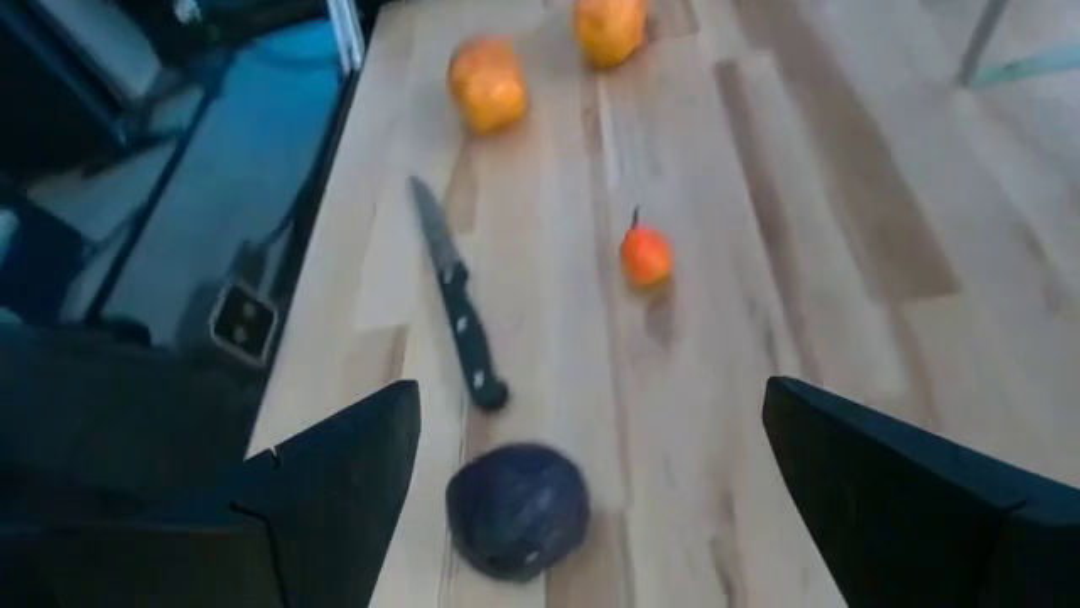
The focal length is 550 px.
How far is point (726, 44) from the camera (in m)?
0.426
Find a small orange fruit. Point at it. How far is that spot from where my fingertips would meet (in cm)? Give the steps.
Where the fingertips would meet: at (604, 398), depth ~ 10.9 cm
Small orange fruit: at (485, 81), depth ~ 39.6 cm
Forward = object depth - fingertip depth = 39.6 - 10.9 = 28.7 cm
Right of the fingertips ~ -5.9 cm
Down from the fingertips ~ -18.1 cm
Distance = sqrt(forward**2 + right**2 + down**2) = sqrt(28.7**2 + (-5.9)**2 + (-18.1)**2) = 34.4 cm
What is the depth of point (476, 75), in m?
0.396
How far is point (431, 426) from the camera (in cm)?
30.6
